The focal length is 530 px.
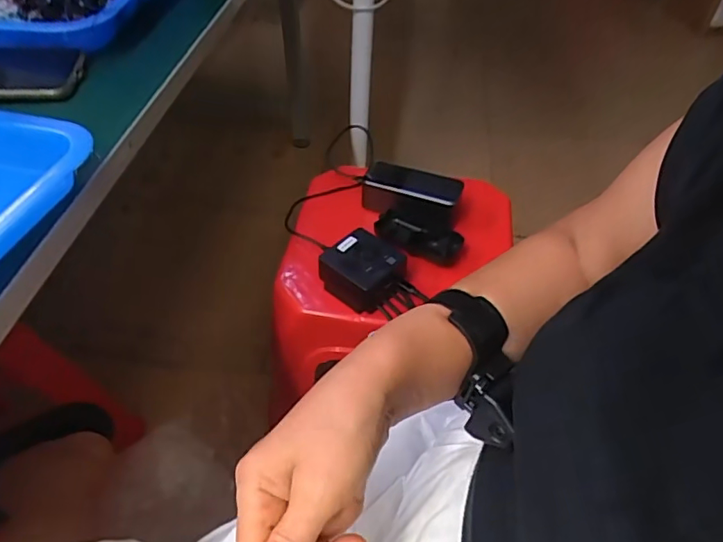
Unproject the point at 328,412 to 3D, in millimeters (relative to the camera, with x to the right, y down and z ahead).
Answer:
(-18, 74, 279)

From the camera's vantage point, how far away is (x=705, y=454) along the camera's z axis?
20.5 centimetres

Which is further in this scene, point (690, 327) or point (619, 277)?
point (619, 277)

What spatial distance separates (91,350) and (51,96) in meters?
0.723

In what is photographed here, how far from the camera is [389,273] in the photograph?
0.589 meters

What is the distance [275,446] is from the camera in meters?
0.276

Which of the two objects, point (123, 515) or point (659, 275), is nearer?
point (659, 275)

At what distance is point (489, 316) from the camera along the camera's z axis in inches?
13.57

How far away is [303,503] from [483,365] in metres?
0.144

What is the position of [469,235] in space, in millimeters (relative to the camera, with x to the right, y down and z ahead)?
(137, -44, 667)

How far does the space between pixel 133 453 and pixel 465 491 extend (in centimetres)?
69.1

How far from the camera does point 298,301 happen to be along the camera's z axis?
611 mm

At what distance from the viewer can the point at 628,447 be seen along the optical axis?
0.223m

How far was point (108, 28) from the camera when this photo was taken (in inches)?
18.43

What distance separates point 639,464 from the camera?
0.217m

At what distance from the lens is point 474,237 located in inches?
26.21

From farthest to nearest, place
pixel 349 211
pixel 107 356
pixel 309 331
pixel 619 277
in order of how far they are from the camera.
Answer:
pixel 107 356 → pixel 349 211 → pixel 309 331 → pixel 619 277

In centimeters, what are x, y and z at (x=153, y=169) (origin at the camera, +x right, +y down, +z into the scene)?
(-51.8, -25.2, 131.8)

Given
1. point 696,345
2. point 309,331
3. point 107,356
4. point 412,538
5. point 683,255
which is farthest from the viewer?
point 107,356

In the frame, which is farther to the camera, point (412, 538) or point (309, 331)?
point (309, 331)

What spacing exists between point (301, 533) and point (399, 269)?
0.375 metres

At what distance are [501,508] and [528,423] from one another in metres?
0.053

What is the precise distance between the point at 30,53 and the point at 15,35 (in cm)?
1.6
